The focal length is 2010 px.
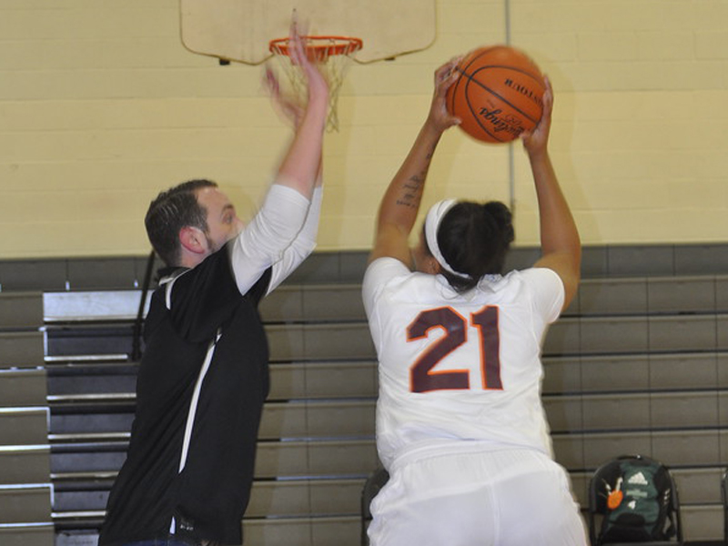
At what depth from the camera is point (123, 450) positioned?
14.1m

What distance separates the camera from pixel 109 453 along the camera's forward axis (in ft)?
46.3

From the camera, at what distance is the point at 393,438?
5.66 meters

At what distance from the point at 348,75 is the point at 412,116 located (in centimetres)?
56

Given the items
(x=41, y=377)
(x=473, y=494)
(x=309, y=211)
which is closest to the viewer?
(x=473, y=494)

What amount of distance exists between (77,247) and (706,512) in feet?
16.1

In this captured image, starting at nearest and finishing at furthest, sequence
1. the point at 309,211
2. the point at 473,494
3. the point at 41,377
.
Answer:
the point at 473,494 → the point at 309,211 → the point at 41,377

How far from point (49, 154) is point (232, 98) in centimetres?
138

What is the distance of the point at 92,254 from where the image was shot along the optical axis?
573 inches

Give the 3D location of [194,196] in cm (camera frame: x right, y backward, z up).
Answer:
(-52, -620, 24)

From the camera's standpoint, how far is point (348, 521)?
14.2 m

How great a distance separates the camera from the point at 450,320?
18.7ft

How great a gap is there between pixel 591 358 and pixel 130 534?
30.9 ft

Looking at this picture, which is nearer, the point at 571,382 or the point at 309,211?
the point at 309,211

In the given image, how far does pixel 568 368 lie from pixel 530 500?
9254 millimetres

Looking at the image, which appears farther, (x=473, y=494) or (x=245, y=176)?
(x=245, y=176)

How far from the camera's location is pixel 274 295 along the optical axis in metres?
14.6

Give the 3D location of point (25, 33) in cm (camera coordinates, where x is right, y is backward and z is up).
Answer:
(-244, -1443, 172)

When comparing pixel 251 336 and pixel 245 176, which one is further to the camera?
pixel 245 176

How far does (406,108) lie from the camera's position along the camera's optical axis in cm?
1474

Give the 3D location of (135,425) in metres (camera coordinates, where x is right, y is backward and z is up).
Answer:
(-0.65, -5.73, -0.43)

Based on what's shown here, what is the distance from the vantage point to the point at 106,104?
572 inches

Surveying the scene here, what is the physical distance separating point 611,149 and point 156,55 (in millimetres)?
3447
